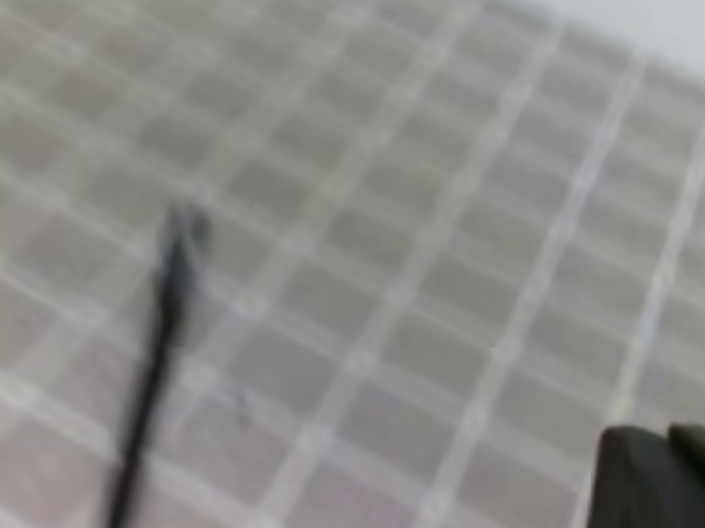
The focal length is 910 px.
Quick one: depth of the pen near (x=155, y=370)? 36.2 cm
What is the depth value of the spot at pixel (x=495, y=236)? 44.9 cm
Which one is more in the foreground, the spot at pixel (x=502, y=289) or the spot at pixel (x=314, y=390)? the spot at pixel (x=314, y=390)
What's the camera's distance to the spot at pixel (x=26, y=406)? 33.9 cm
How far into the scene is the spot at pixel (x=151, y=233), counting from the camera? 40.3 cm
